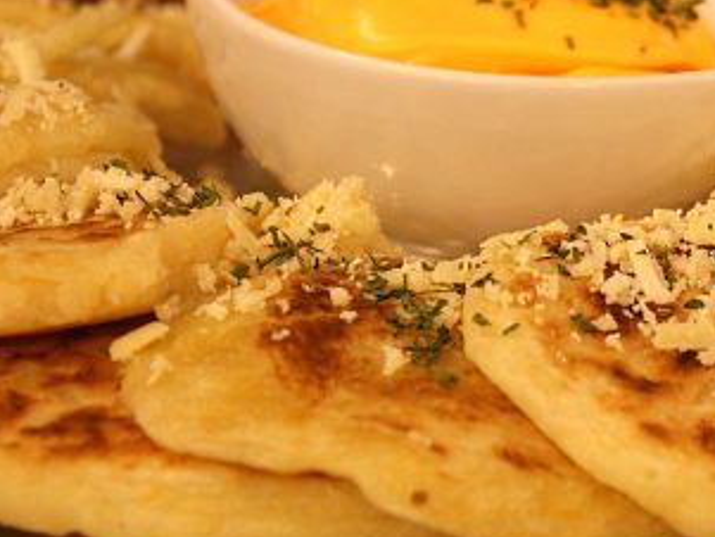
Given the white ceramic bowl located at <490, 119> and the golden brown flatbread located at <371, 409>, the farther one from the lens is the white ceramic bowl.
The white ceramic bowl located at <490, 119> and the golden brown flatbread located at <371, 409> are 0.073 m apart.
